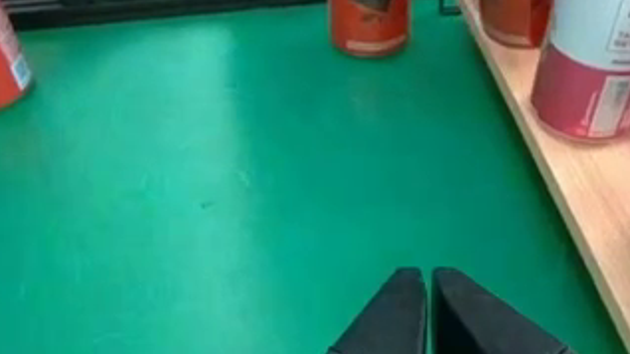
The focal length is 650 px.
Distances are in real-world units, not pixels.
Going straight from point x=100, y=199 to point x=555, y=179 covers 280 millimeters.
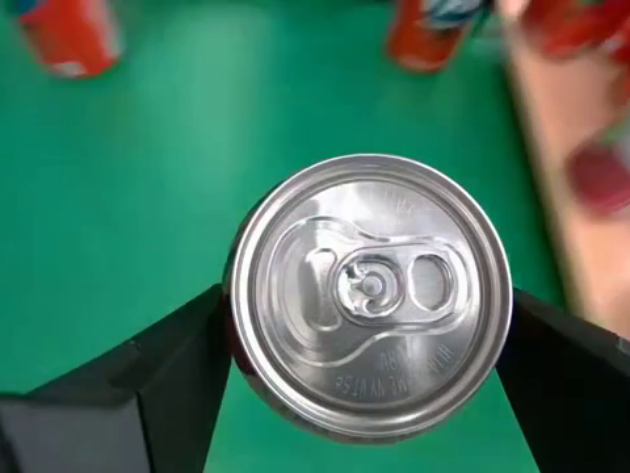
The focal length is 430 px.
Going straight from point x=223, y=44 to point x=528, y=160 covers 287 millimeters.
